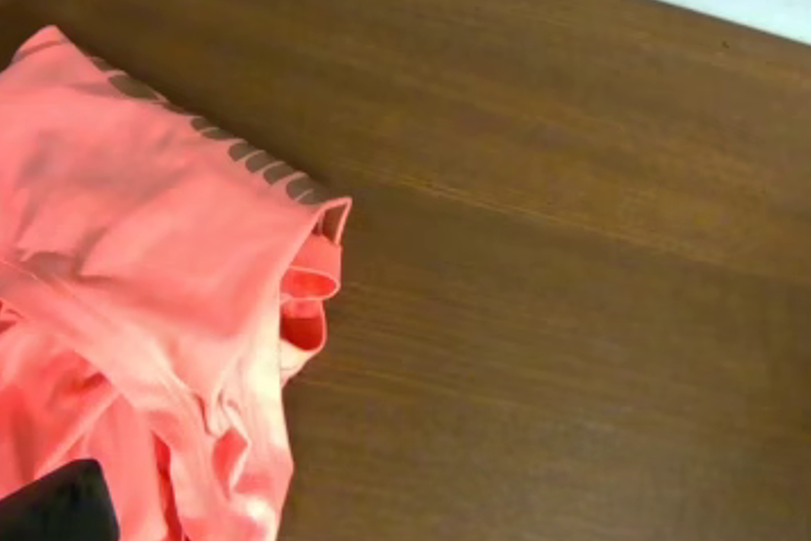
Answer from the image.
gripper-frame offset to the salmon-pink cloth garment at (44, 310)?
Left by 16.7 cm; down by 7.8 cm; forward by 17.1 cm.
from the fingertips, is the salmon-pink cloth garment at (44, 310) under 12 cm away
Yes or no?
No.
